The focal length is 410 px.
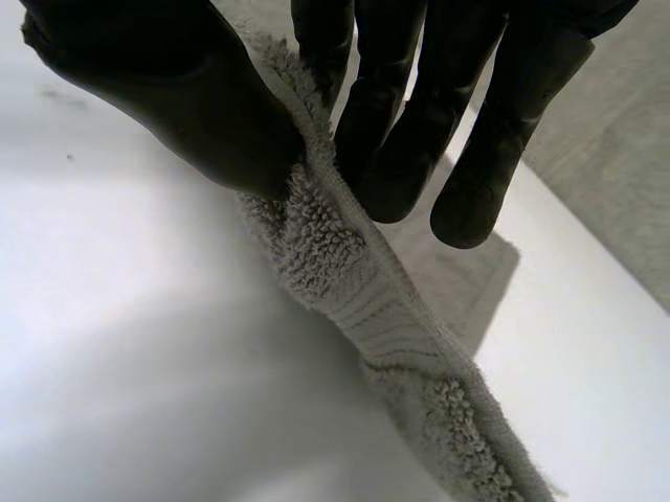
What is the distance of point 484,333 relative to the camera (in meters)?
0.321

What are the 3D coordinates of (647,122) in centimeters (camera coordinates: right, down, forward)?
(44.6, -17.6, 57.7)

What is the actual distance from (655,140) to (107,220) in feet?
2.255

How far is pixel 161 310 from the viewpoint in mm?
195

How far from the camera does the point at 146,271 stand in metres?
0.203

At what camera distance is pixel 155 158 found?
0.826 ft

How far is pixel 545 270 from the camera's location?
0.460 meters

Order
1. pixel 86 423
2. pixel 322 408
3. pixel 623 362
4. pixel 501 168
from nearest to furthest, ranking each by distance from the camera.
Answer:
1. pixel 501 168
2. pixel 86 423
3. pixel 322 408
4. pixel 623 362

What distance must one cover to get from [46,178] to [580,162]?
2.291ft

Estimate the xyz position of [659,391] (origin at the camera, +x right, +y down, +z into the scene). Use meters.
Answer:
(0.324, 0.143, 0.404)

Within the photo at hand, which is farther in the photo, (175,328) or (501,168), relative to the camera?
(175,328)

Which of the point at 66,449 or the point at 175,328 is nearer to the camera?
the point at 66,449

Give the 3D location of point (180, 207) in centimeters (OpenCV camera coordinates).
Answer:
(-8.7, -2.3, 23.7)

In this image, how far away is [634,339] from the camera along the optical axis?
0.458 meters

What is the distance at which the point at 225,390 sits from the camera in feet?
0.609

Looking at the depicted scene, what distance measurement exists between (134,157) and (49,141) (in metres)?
0.043

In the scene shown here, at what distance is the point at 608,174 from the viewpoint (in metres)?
0.616

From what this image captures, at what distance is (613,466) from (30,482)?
1.137 feet

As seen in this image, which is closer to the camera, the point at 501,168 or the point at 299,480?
the point at 501,168

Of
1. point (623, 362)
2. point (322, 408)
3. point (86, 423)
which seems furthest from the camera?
point (623, 362)

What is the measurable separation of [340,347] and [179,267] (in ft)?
0.319

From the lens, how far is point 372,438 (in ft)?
0.675

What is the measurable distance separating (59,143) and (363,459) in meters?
0.232
